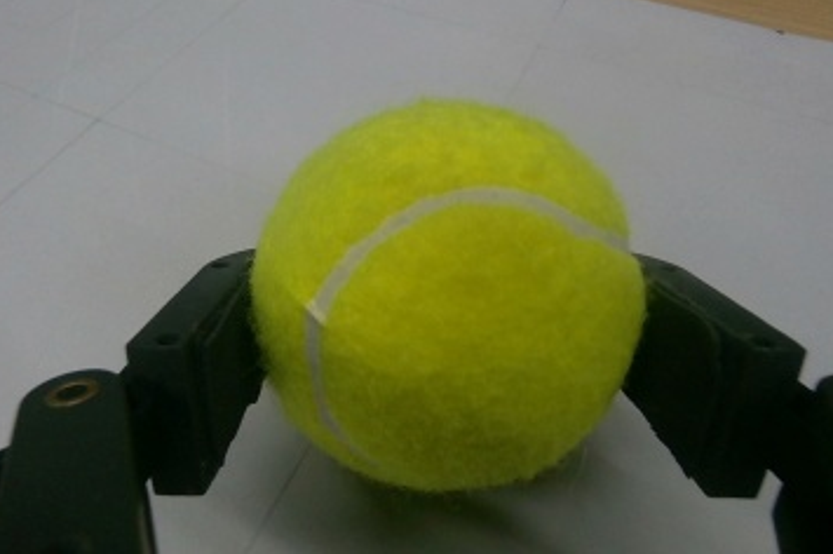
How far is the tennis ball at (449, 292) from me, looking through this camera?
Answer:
I'd say 62 mm.
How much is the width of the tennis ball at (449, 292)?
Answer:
Roughly 53 mm.
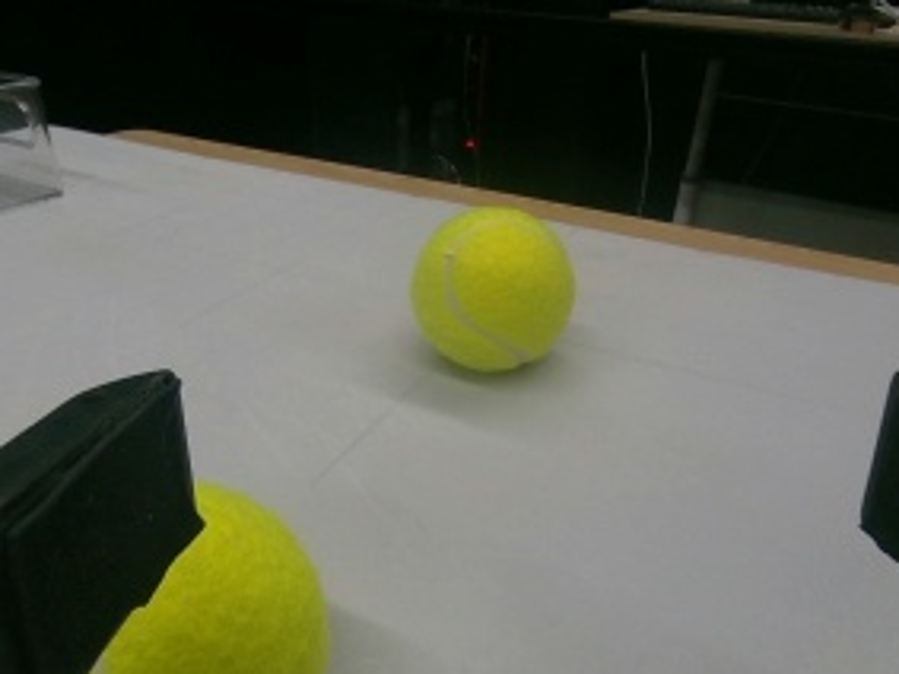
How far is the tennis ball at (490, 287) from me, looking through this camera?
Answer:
I'd say 252 mm.
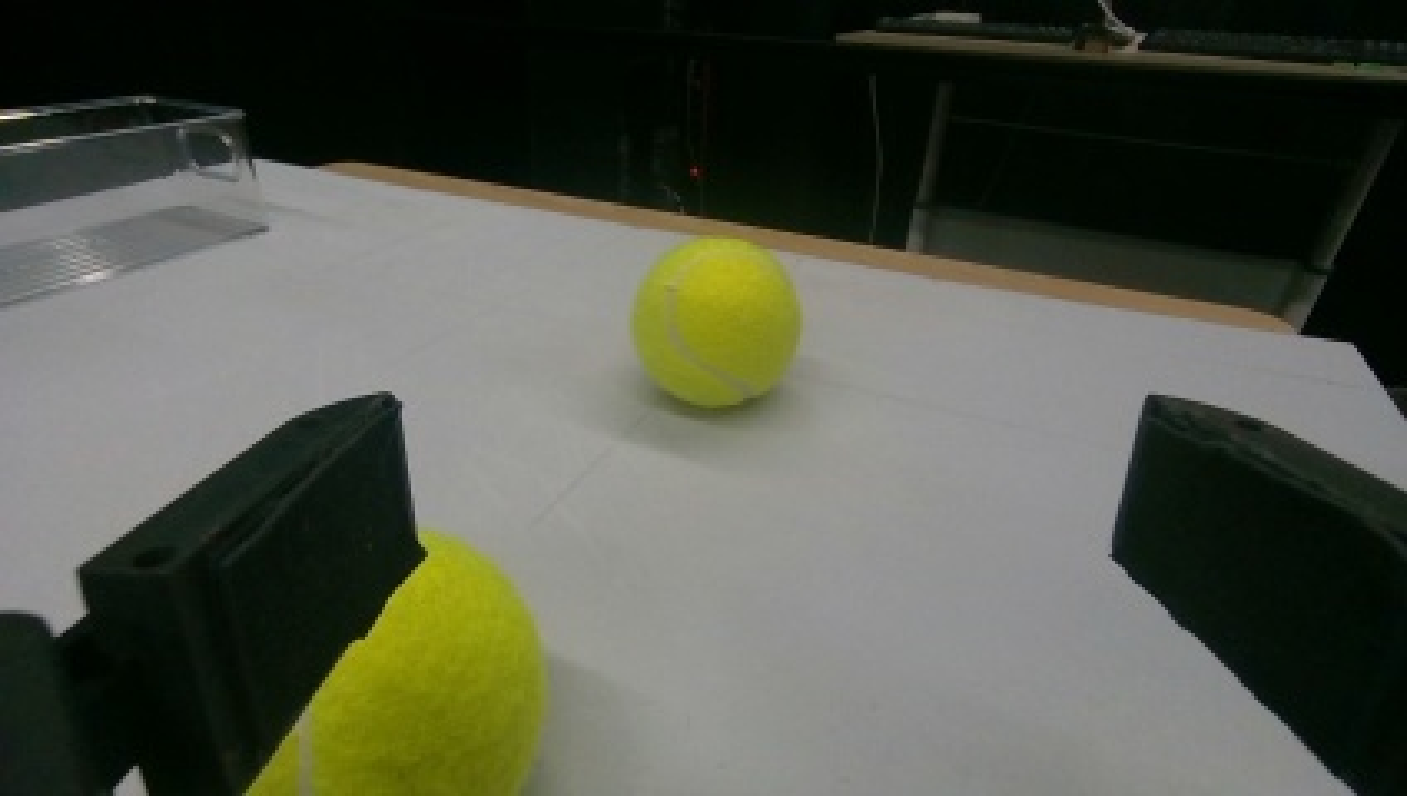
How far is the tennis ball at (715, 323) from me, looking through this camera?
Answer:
I'd say 254 mm.
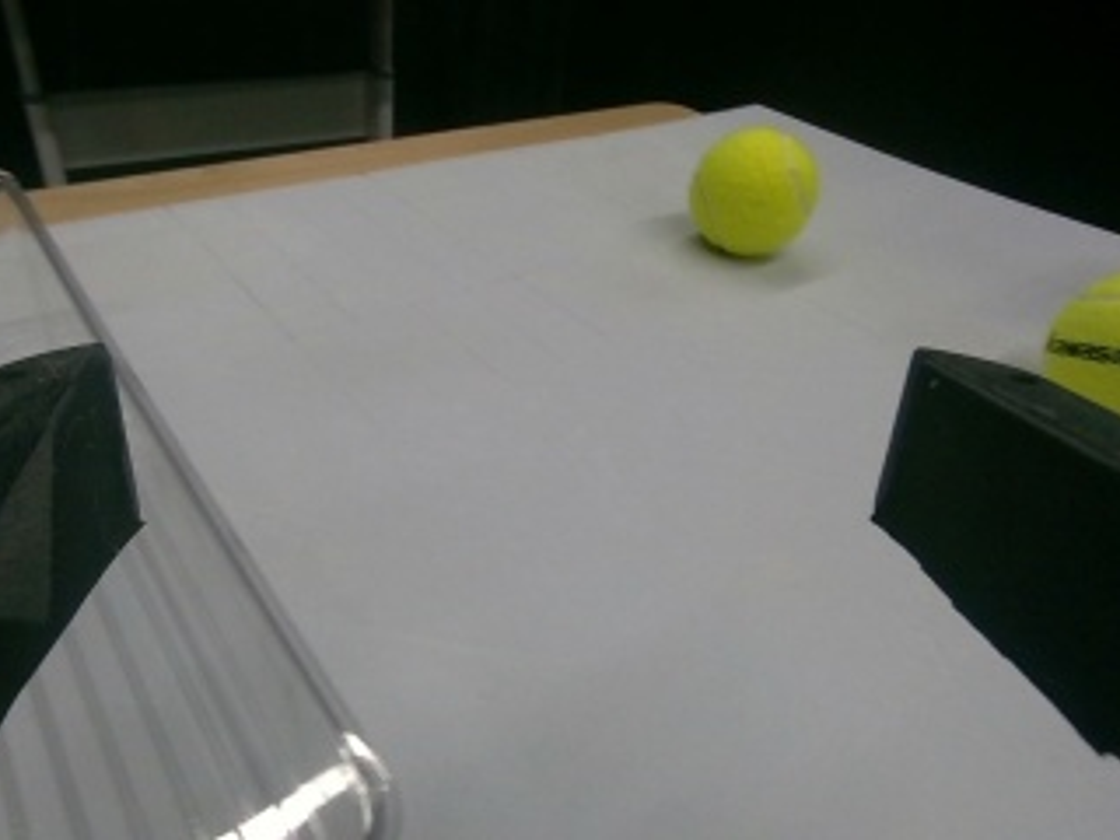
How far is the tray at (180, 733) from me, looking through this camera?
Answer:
I'd say 175 mm.
